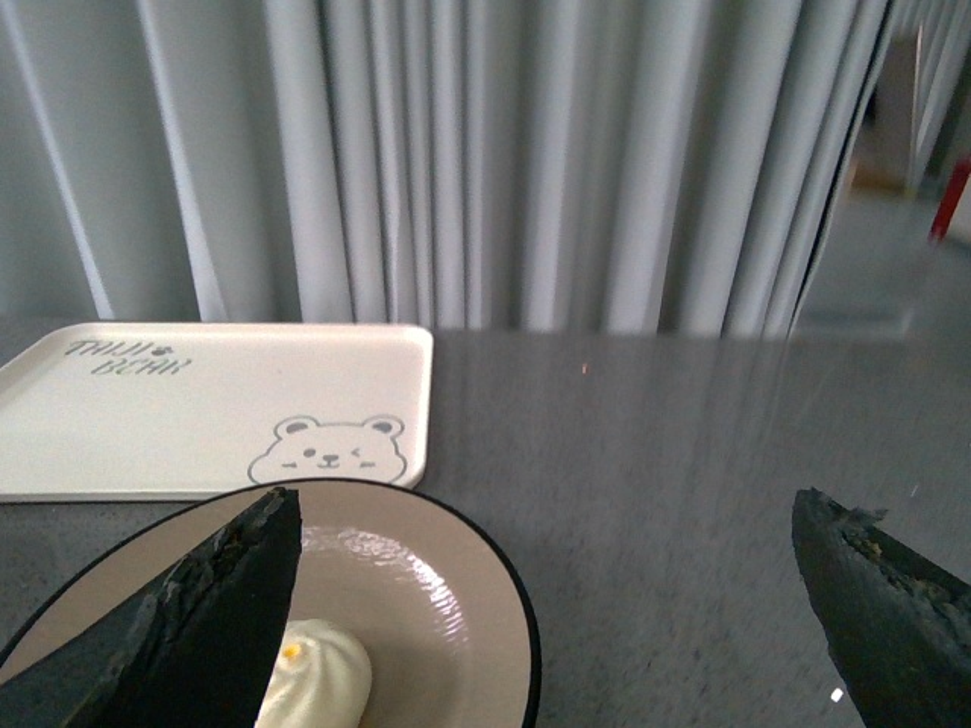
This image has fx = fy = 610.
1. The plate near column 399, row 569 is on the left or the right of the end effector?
left
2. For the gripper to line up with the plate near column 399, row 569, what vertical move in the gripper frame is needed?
down by 16.6 cm
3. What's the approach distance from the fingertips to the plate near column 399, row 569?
approximately 13.4 cm
